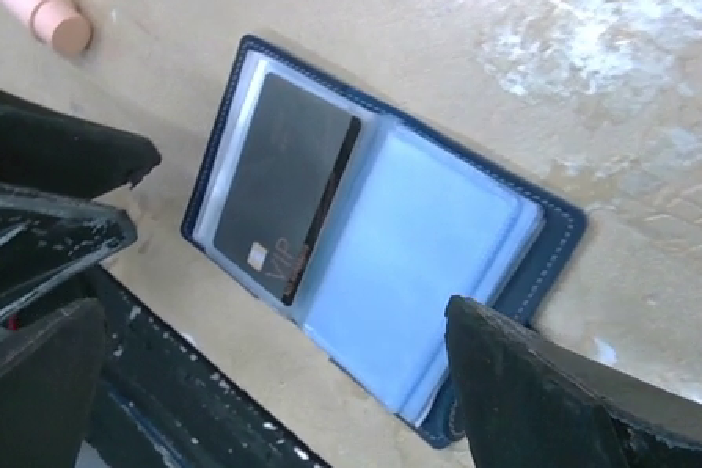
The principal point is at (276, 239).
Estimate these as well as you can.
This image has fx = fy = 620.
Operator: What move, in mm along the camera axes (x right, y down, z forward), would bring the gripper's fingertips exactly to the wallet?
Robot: 27, -29, 90
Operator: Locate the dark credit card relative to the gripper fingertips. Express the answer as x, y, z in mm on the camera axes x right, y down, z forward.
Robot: 11, -57, 100
